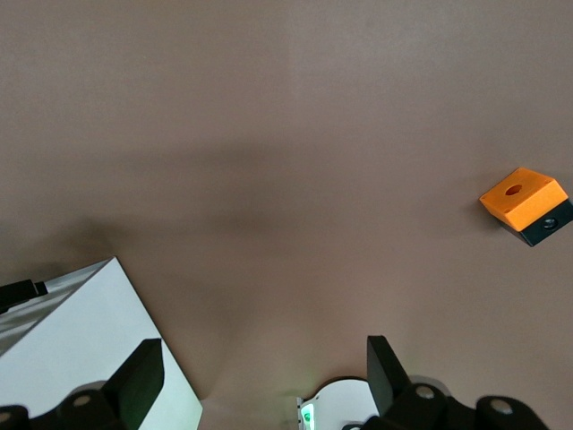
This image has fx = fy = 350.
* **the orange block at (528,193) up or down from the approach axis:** Up
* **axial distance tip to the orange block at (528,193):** 11 in
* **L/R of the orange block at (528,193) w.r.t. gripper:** Right
